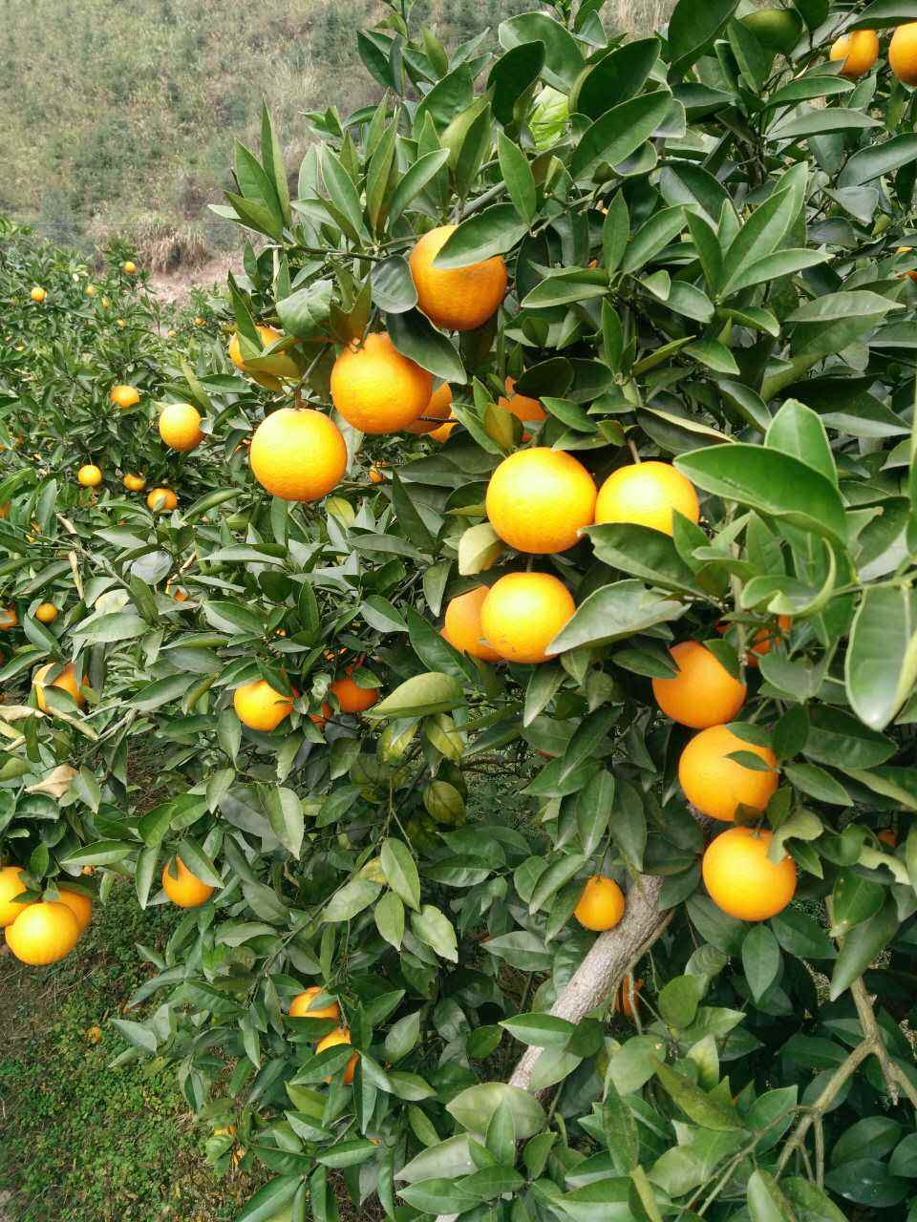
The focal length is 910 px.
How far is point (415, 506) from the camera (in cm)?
94.4
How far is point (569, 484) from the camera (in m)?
0.710
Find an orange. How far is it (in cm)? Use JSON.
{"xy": [647, 496], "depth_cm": 66.6}
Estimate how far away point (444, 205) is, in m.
0.785
